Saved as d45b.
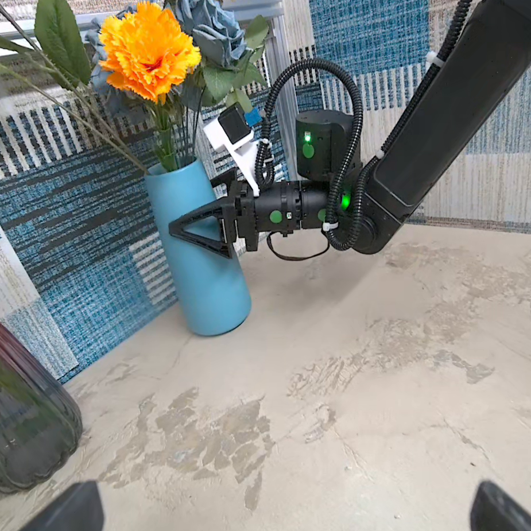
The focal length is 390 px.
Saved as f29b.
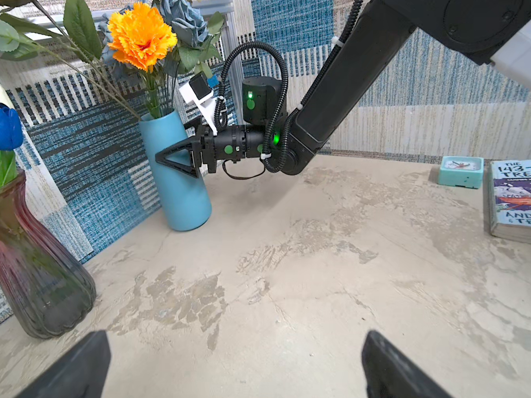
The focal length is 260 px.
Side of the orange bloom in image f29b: left.
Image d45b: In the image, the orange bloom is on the left.
